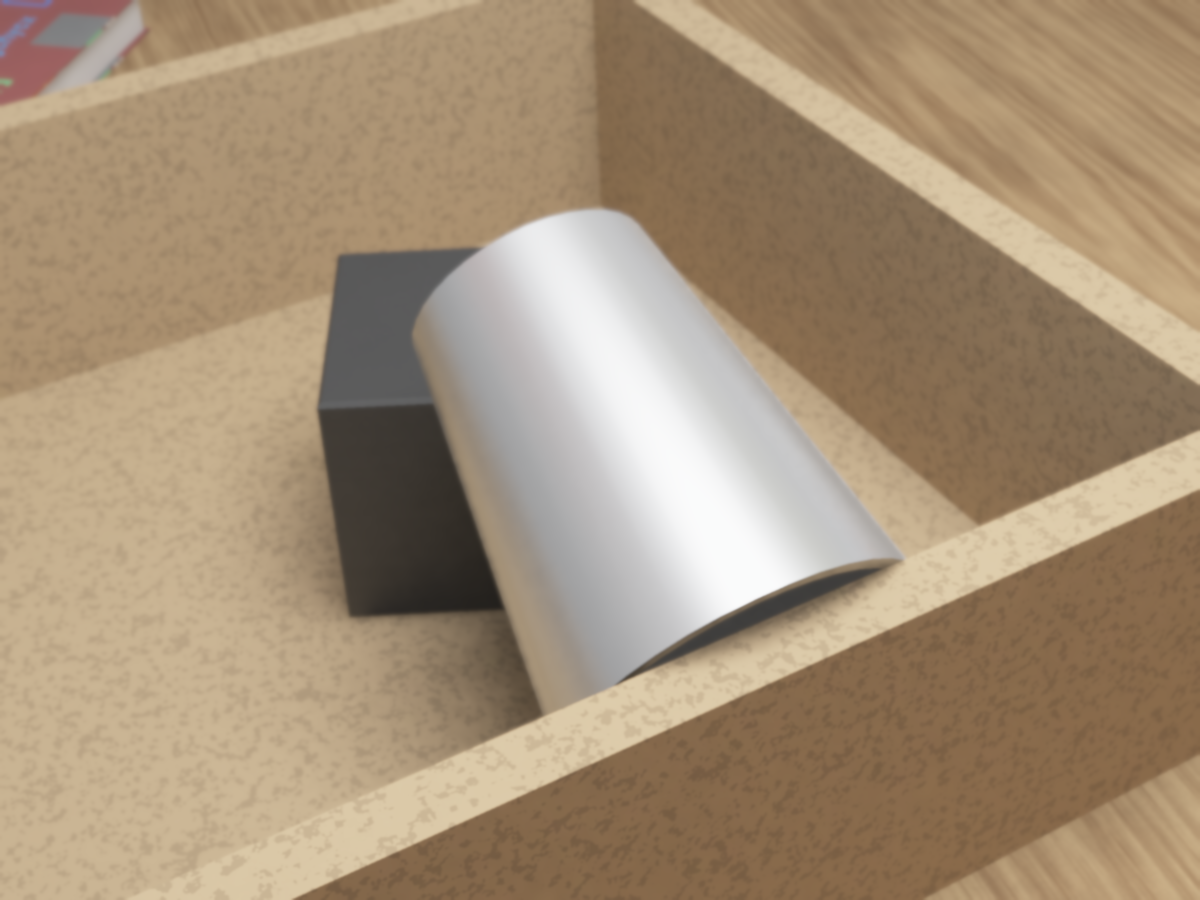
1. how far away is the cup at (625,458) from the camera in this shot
30.5 centimetres
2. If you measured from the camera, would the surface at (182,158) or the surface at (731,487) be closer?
the surface at (731,487)
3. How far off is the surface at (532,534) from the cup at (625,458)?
2.1 centimetres
